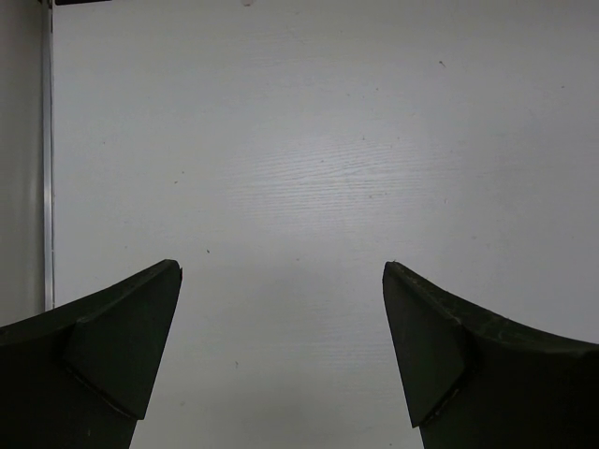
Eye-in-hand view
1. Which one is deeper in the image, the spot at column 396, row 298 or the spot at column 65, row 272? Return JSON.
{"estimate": "spot at column 65, row 272"}
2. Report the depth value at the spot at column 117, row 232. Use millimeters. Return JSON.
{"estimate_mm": 456}
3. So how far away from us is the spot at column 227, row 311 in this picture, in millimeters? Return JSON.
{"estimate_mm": 441}
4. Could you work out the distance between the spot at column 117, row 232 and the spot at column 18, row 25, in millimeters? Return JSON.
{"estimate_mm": 310}
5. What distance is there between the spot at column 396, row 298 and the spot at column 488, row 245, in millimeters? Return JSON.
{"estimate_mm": 364}
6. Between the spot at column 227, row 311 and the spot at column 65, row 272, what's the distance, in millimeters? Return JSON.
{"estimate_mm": 211}
